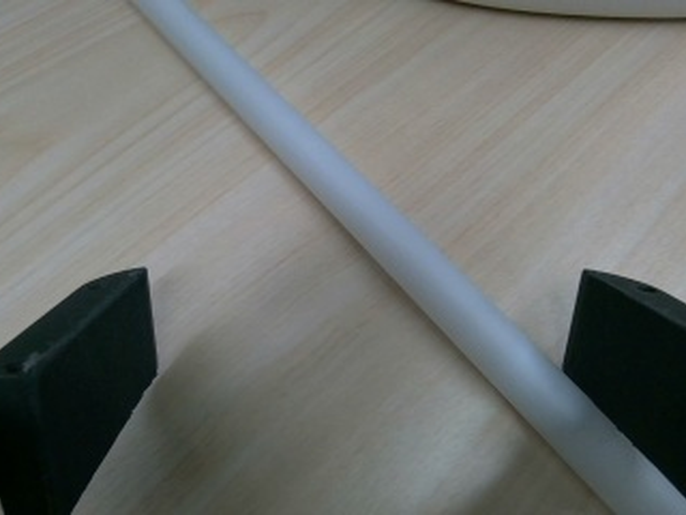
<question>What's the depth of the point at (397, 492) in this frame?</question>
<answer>Approx. 3.6 inches.</answer>
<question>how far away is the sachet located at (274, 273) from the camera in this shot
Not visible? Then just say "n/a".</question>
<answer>n/a</answer>
